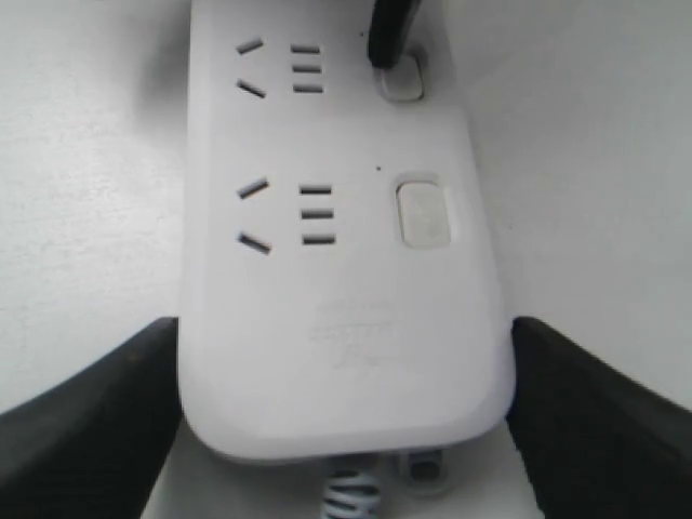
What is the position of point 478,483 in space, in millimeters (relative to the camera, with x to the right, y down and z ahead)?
(33, 62, 134)

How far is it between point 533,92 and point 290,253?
110mm

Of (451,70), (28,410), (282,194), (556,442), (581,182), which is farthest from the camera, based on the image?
(581,182)

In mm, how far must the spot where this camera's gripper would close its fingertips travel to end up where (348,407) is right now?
11

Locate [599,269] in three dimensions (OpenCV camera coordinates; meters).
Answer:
(0.075, 0.010, 0.159)

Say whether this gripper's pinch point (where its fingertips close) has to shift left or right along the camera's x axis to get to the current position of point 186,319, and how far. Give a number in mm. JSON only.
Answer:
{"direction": "left", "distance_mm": 35}

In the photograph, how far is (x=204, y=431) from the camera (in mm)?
106

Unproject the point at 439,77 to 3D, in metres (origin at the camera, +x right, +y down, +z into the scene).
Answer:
(0.026, -0.043, 0.145)

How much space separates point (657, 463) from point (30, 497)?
7.8 cm

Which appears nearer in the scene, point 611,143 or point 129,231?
point 129,231

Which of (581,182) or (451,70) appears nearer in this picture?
(451,70)

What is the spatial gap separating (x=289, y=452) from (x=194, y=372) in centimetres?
2.5

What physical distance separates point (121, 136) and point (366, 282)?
0.09 meters

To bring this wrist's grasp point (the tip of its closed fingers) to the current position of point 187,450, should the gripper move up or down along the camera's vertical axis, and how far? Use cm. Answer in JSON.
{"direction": "down", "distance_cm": 1.9}

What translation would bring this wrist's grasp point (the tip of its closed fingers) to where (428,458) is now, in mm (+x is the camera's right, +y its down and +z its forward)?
(19, 22, 10)

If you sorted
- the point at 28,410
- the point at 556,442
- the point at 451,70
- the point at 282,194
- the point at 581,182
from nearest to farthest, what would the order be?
the point at 28,410, the point at 556,442, the point at 282,194, the point at 451,70, the point at 581,182

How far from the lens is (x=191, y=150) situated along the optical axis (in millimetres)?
130

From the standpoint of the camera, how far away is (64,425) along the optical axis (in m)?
0.07

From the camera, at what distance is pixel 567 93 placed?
0.18 meters

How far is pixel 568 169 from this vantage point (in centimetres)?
17.1

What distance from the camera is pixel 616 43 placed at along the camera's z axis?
194 mm

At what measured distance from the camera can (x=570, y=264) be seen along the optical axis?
6.22 inches

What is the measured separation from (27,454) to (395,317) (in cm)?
7.2

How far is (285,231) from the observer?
0.399 feet

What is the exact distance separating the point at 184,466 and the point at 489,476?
7.5 centimetres

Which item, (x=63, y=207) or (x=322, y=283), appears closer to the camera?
(x=322, y=283)

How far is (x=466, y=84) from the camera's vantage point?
17.8 centimetres
